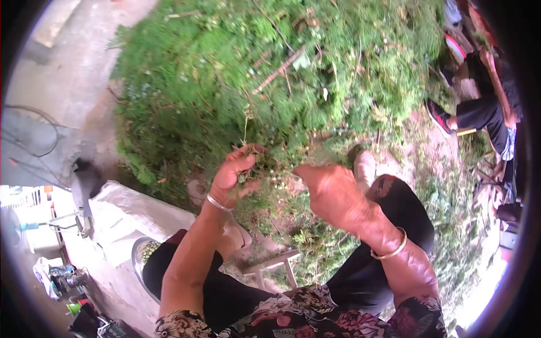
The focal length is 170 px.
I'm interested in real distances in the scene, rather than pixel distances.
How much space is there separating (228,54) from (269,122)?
272 mm

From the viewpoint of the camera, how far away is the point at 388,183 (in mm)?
372

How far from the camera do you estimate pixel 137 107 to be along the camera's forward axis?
0.581 meters

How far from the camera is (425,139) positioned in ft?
1.816

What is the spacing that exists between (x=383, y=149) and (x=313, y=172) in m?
0.579

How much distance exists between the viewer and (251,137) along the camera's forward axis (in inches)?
25.19

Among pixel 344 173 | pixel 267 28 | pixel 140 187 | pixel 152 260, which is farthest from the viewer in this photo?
pixel 140 187

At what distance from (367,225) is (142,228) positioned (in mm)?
759

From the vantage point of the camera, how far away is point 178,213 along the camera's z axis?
2.158 feet

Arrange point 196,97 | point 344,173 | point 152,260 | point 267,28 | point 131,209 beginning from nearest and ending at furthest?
point 344,173 < point 152,260 < point 267,28 < point 196,97 < point 131,209

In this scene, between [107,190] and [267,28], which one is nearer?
[267,28]

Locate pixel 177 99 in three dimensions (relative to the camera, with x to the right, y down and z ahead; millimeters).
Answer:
(-297, -218, 520)

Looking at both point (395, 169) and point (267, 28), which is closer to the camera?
point (267, 28)

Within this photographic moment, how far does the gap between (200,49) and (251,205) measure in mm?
593

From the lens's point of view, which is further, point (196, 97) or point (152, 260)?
point (196, 97)

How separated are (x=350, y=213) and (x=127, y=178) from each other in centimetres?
111.0

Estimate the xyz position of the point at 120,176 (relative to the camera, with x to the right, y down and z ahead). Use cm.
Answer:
(-91.4, 8.9, 82.7)

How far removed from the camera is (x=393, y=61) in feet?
1.314

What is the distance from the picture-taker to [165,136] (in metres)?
0.661

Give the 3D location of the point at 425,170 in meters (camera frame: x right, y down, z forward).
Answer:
(0.741, 0.037, 0.528)

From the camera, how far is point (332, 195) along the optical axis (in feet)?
0.634

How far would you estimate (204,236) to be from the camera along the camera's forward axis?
27.1 centimetres

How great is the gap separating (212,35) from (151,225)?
2.418 feet
